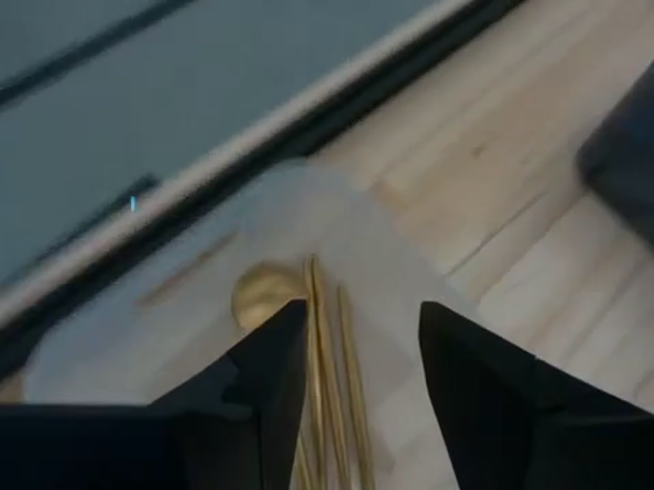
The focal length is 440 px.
Report the depth value at the spot at column 464, row 283. Use cm.
I'd say 23.7 centimeters.

Which is closer to the camera if you compare the spot at column 299, row 159 and the spot at column 388, row 391?
That's the spot at column 388, row 391.

The spot at column 389, row 266 and the spot at column 320, row 470: which one is nearer to the camera?
Looks like the spot at column 320, row 470.

In this picture, how far from the camera is the spot at column 601, row 258? Use cm.
About 25.0 centimeters from the camera.

Check whether the distance from the camera to the spot at column 421, row 51 exceeds 40 centimeters.
no

Please determine how far apart the spot at column 388, row 391 and the spot at column 421, row 51 are. Use cm.
Best guess: 20.6 centimeters.

